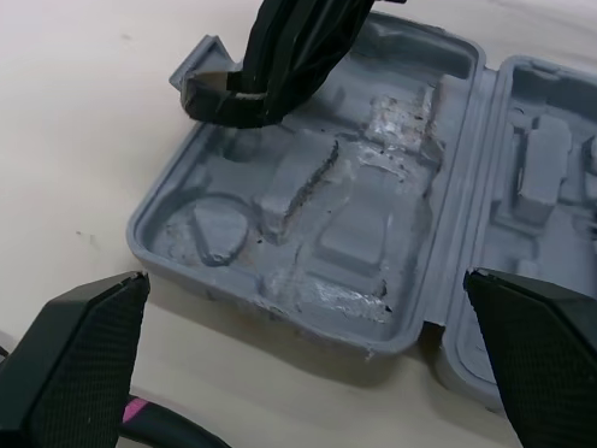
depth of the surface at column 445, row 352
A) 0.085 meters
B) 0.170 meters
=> B)
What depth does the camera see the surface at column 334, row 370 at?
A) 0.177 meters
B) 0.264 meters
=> A)
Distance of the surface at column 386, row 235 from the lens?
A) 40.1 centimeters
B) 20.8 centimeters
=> B)
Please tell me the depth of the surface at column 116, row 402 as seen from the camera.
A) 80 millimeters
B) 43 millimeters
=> A)
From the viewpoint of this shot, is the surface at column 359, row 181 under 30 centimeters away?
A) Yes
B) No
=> A)
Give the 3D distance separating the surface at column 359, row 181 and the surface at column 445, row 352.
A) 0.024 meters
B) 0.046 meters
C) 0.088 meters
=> C)
